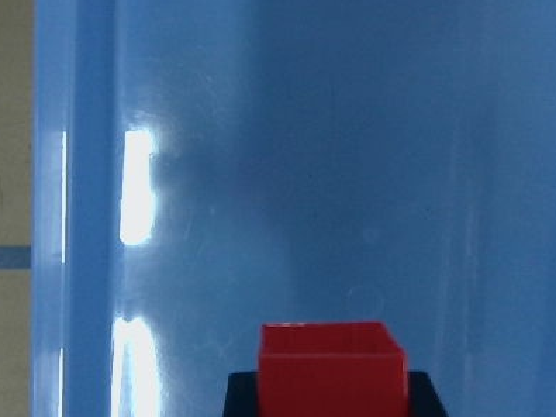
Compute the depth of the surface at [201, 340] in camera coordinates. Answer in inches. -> 11.7 inches
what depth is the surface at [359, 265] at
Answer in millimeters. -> 295 millimeters
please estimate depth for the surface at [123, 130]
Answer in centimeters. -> 27.1 centimeters
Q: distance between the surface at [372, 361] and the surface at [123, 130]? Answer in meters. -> 0.169 meters
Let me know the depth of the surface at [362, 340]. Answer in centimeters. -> 14.8 centimeters
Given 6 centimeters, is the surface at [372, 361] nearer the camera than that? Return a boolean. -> false
